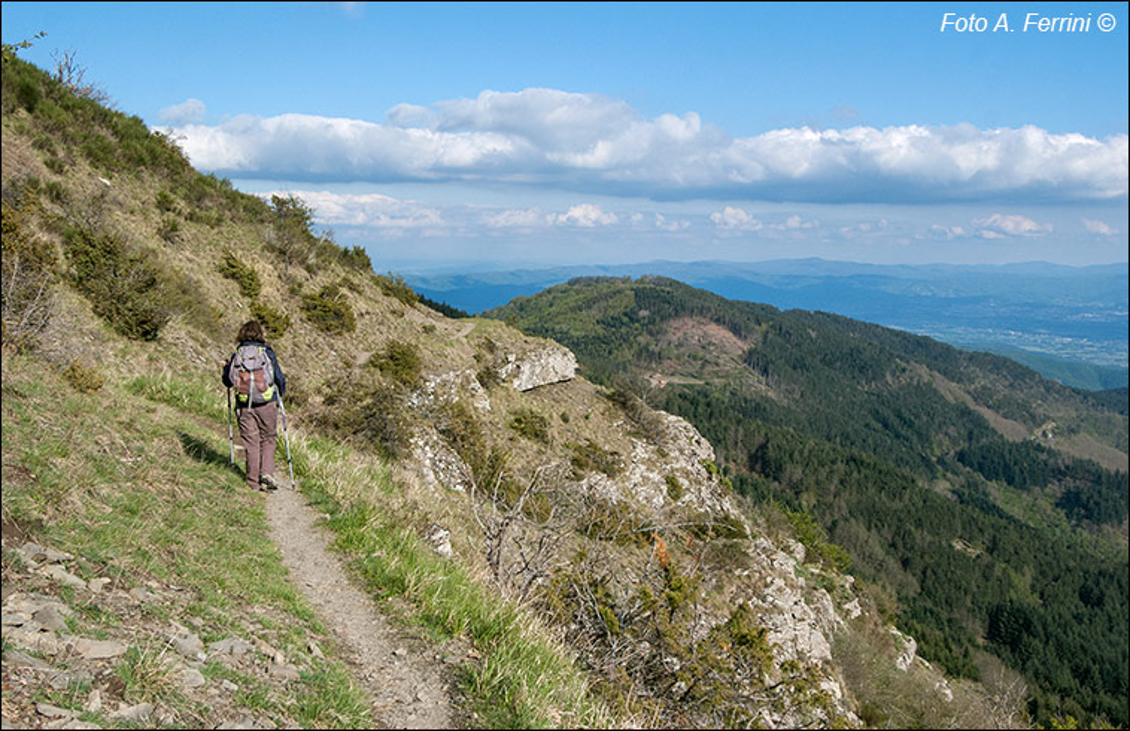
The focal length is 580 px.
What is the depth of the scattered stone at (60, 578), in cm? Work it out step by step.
Edge pixels: (44, 565), (85, 588)
Real span ≈ 34.4 cm
Span in pixels = √((85 - 44)² + (588 - 565)²) = 47 px
Distance from the camera = focal length · real span / span in pixels = 580 · 34.4 / 47 = 424.5 cm
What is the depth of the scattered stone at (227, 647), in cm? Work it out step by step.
Edge pixels: (209, 643), (251, 650)
Real span ≈ 31.6 cm
Span in pixels = √((251 - 209)² + (650 - 643)²) = 43 px
Distance from the camera = focal length · real span / span in pixels = 580 · 31.6 / 43 = 426.2 cm
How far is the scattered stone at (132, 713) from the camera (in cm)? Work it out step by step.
Edge pixels: (113, 711), (153, 712)
Real span ≈ 22.7 cm
Span in pixels = √((153 - 113)² + (712 - 711)²) = 40 px
Distance from the camera = focal length · real span / span in pixels = 580 · 22.7 / 40 = 329.1 cm
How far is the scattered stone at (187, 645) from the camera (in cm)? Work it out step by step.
Edge pixels: (169, 641), (204, 651)
Real span ≈ 25.7 cm
Span in pixels = √((204 - 169)² + (651 - 641)²) = 36 px
Distance from the camera = focal length · real span / span in pixels = 580 · 25.7 / 36 = 414.1 cm
